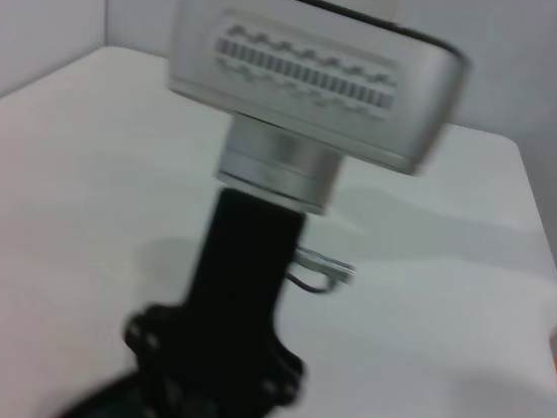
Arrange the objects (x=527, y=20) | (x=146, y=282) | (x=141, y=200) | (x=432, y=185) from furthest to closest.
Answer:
1. (x=527, y=20)
2. (x=432, y=185)
3. (x=141, y=200)
4. (x=146, y=282)

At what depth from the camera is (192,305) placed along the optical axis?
0.938 feet

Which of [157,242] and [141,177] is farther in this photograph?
[141,177]

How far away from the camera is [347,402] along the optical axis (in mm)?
386

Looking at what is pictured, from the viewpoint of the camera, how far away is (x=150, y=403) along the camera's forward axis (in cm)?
30.5

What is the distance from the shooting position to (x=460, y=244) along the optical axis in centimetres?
58.1

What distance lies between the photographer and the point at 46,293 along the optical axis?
0.425 meters

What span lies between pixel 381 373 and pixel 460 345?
7.6 cm

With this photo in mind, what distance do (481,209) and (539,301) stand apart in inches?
6.01

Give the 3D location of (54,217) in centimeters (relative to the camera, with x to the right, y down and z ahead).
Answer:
(-18.3, 0.7, 50.5)

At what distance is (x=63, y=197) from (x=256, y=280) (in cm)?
31.3

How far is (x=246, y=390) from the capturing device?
0.291 m

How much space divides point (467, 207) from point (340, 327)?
268 millimetres

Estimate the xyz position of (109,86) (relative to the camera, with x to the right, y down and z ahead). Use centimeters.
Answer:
(-20.8, -15.1, 76.8)

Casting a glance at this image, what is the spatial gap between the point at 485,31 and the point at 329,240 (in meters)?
0.414

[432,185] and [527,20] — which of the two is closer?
[432,185]

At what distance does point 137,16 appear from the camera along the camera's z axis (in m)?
0.874

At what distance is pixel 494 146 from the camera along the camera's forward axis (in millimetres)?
819

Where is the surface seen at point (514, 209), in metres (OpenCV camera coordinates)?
(0.253, 0.000, 0.665)

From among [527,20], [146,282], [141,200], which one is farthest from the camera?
[527,20]

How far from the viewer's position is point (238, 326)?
0.284m

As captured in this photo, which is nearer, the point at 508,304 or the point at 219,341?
the point at 219,341

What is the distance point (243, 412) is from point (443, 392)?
0.171 m
